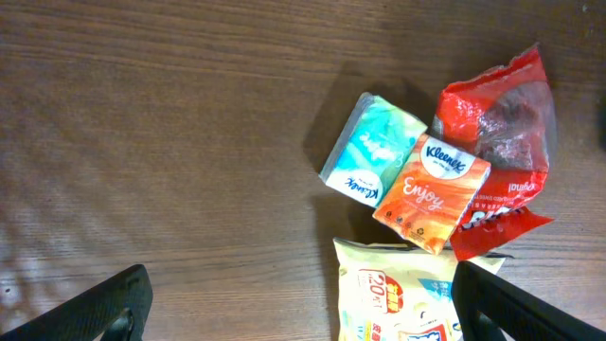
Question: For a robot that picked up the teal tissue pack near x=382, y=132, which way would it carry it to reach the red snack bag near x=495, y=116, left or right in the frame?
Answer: right

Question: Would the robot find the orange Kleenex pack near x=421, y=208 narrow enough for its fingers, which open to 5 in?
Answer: yep

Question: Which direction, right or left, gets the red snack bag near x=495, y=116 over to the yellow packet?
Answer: left

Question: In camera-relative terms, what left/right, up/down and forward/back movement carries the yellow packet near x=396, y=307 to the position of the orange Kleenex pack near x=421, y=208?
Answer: right by 0.5 in; up by 3.1 in; back by 0.7 in

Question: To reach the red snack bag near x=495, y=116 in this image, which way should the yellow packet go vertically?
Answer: up

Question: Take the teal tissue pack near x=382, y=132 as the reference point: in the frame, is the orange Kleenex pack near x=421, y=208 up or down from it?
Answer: down

